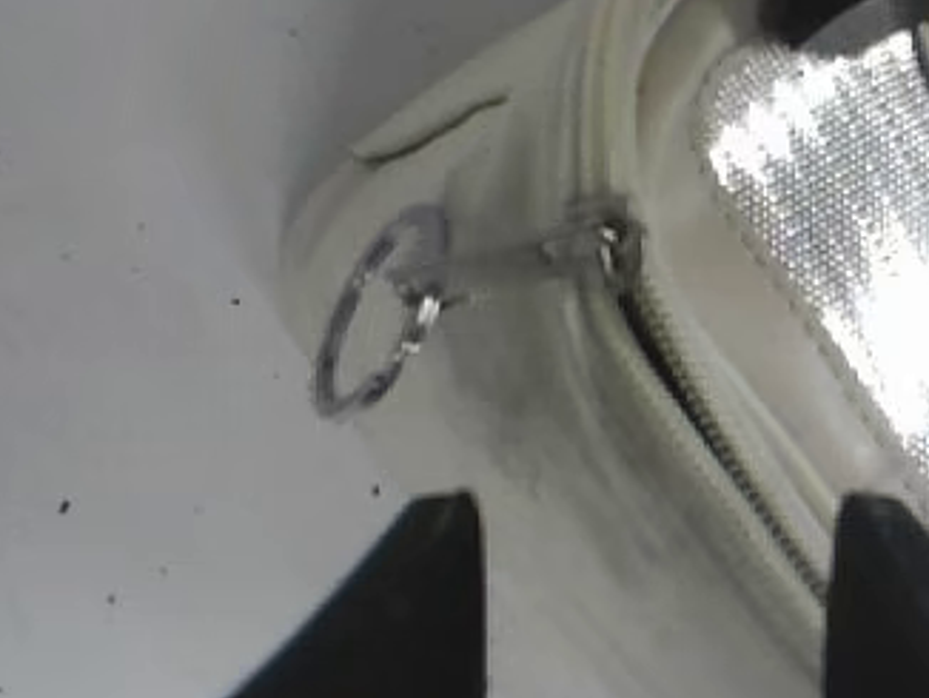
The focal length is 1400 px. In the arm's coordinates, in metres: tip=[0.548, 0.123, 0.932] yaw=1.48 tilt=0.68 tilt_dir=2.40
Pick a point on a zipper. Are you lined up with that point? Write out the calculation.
Zipper: pixel (699, 408)
Spot straight below the gripper: (247, 518)
Gap right in the image ~ 0.023 m
Gap up in the image ~ 0.020 m
Image right, in the arm's axes = (cos(yaw), sin(yaw)) = (cos(1.48), sin(1.48)) = (0.091, 0.996)
Image up, in the arm's axes = (-sin(yaw), cos(yaw)) = (-0.996, 0.091)
Move = gap right * image right + gap up * image up = 0.023 * (0.091, 0.996) + 0.020 * (-0.996, 0.091) = (-0.018, 0.025) m
Target = tip + move = (0.548, 0.123) + (-0.018, 0.025) = (0.530, 0.148) m
Length of the move = sqrt((-0.018)**2 + 0.025**2) = 0.031 m
Lined up (within 0.02 m)? 0.031 >= 0.02, so no
